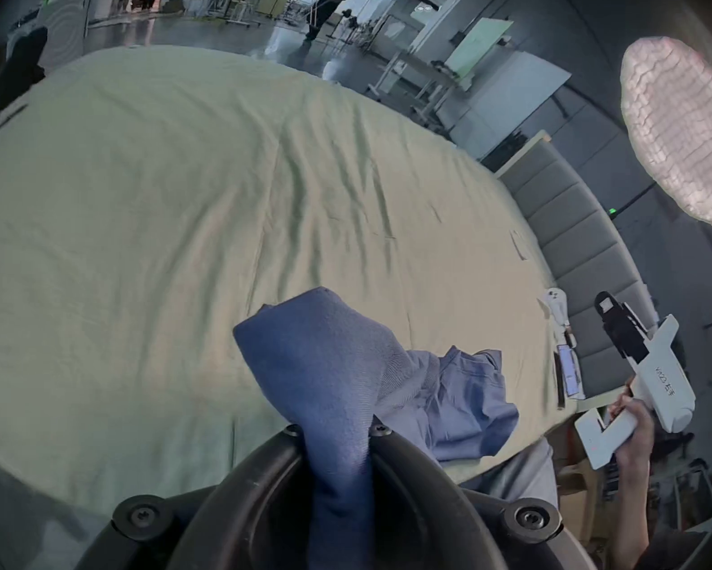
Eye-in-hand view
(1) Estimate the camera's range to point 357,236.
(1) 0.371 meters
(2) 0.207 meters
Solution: (1) 0.371 meters
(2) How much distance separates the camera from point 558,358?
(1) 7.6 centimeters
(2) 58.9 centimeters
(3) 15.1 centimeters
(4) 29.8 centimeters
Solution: (2) 58.9 centimeters
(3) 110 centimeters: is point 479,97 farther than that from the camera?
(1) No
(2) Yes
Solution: (2) Yes
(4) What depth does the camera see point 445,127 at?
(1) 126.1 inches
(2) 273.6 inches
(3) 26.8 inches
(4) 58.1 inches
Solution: (1) 126.1 inches
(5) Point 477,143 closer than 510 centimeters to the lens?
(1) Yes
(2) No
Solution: (1) Yes
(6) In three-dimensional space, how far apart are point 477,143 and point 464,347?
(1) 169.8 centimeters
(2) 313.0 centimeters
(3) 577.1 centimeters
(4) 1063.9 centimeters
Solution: (2) 313.0 centimeters
